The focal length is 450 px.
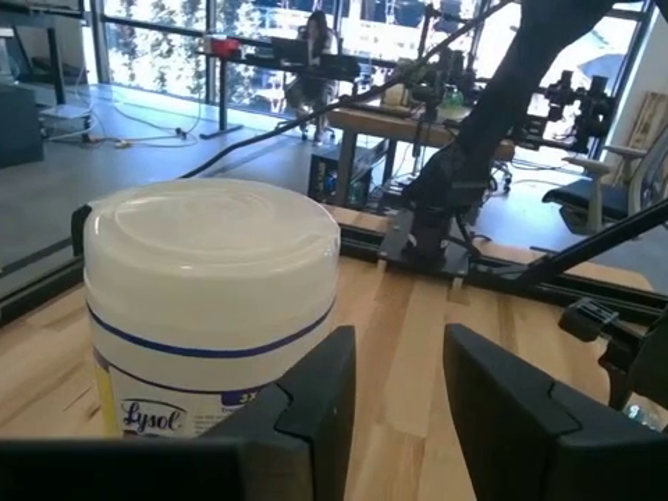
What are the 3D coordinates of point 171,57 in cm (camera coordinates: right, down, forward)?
(-167.9, -200.5, 479.5)

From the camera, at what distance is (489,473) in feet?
0.26

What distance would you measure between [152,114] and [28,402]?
4.97 meters

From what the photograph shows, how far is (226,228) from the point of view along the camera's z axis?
0.18m

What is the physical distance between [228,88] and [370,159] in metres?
2.72

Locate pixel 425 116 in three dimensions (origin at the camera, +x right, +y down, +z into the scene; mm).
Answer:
(363, -533, 1772)

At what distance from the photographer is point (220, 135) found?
445.9 centimetres

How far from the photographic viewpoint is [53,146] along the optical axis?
375.2 centimetres

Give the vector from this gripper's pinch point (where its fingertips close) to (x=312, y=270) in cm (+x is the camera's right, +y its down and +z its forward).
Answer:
(-2.6, -1.2, 6.9)

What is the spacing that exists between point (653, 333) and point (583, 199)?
82.12 inches

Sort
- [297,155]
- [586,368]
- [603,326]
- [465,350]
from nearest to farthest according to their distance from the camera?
[465,350] → [603,326] → [586,368] → [297,155]

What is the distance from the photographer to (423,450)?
356 millimetres

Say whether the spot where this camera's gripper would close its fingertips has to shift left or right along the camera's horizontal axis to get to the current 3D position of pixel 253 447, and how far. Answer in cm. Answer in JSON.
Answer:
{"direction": "left", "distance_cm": 2.3}

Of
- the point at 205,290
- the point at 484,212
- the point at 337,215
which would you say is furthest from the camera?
the point at 484,212

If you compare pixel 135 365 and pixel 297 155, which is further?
pixel 297 155

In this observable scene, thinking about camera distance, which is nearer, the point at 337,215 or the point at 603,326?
the point at 603,326

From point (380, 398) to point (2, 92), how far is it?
3653mm

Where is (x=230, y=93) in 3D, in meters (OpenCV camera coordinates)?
(-1.069, -1.625, 4.759)

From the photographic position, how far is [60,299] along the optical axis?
1.611 feet

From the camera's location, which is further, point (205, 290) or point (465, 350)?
point (205, 290)

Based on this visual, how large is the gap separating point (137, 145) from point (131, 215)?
4282 millimetres

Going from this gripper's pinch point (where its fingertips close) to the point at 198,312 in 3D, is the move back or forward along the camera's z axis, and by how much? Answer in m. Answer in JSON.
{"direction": "forward", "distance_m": 0.051}

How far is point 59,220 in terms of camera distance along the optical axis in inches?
102.25

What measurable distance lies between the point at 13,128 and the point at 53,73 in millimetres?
1367

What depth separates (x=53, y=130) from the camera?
3882 mm

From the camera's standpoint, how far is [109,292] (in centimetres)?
16.8

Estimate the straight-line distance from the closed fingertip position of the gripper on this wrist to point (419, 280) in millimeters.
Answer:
521
